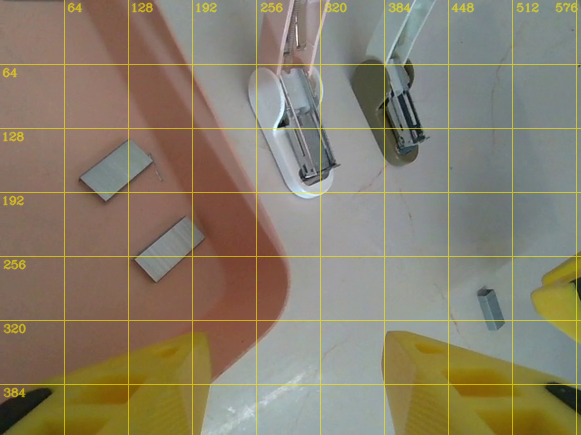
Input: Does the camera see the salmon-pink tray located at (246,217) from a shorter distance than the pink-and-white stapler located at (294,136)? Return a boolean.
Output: True
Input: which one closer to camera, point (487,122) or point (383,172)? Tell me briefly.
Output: point (383,172)
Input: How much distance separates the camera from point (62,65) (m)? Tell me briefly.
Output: Roughly 0.135 m.
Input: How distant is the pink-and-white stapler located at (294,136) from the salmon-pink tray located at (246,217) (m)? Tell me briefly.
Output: The distance is about 0.061 m.
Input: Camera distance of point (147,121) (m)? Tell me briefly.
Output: The depth is 0.146 m.
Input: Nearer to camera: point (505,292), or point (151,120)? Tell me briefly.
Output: Point (151,120) is nearer.
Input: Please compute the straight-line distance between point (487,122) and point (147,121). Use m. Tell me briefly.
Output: The distance is about 0.271 m.
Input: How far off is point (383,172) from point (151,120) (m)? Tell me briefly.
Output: I'd say 0.137 m.
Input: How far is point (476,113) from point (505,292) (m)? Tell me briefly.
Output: approx 0.143 m
